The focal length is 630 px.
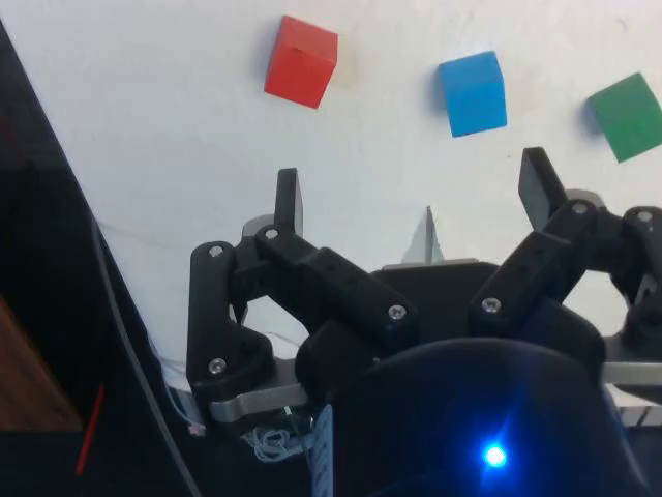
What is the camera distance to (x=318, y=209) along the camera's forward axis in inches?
27.71

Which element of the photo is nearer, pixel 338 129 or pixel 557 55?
pixel 557 55

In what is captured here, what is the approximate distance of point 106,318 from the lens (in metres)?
1.303

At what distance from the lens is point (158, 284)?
0.804 m

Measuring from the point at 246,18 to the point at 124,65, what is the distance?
0.411 feet

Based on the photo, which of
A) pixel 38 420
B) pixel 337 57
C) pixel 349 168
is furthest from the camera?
pixel 38 420

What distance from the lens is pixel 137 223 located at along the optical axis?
0.727m

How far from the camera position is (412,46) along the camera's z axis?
1.838 ft

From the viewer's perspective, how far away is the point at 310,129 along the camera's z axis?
62.6 cm

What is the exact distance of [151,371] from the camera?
1181 millimetres

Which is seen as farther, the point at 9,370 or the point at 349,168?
the point at 9,370

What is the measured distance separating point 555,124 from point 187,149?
368 millimetres

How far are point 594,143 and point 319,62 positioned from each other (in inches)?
11.71

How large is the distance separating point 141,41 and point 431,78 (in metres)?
0.263

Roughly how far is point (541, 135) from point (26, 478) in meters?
1.035

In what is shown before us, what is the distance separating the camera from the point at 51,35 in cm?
56.1

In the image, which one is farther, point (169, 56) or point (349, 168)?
point (349, 168)

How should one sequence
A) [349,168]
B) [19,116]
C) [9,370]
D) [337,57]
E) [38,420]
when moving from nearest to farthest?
[337,57], [349,168], [9,370], [38,420], [19,116]

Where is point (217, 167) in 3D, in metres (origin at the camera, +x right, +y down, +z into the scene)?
(-0.122, -0.097, 0.664)

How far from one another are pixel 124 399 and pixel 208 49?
83.4 centimetres

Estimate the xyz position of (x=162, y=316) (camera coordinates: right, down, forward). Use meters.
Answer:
(-0.230, 0.077, 0.853)

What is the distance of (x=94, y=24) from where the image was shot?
55.2 centimetres

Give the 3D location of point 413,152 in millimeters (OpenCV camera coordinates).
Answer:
(82, -109, 644)
